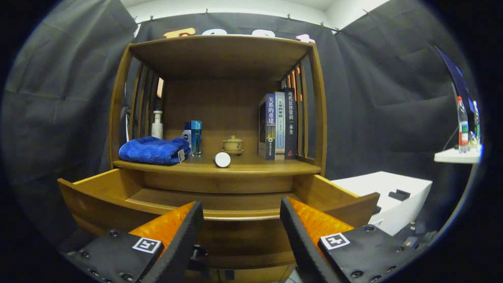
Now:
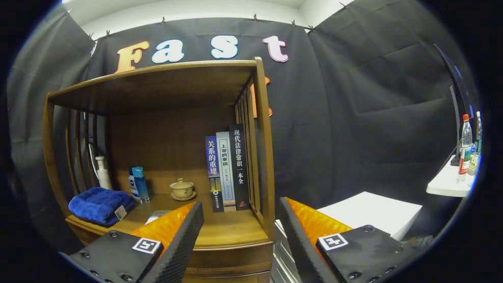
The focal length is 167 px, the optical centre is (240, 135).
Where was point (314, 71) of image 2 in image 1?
[339, 67]
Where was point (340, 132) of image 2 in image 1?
[358, 122]
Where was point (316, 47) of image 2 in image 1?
[342, 47]
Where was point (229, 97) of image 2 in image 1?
[281, 70]
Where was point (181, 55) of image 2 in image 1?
hidden
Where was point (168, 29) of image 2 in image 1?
[212, 20]
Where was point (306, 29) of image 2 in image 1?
[333, 30]
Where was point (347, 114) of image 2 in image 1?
[366, 106]
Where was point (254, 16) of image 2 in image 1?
[288, 15]
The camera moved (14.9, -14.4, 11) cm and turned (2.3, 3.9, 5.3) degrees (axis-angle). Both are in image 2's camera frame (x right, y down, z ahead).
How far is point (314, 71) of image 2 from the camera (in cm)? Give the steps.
Match in image 1: (339, 67)
Lens distortion: too large to triangulate
Depth by eye ≈ 129.5 cm
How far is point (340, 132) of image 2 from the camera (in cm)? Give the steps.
Match in image 1: (358, 122)
Lens distortion: too large to triangulate
Depth by eye ≈ 115.5 cm
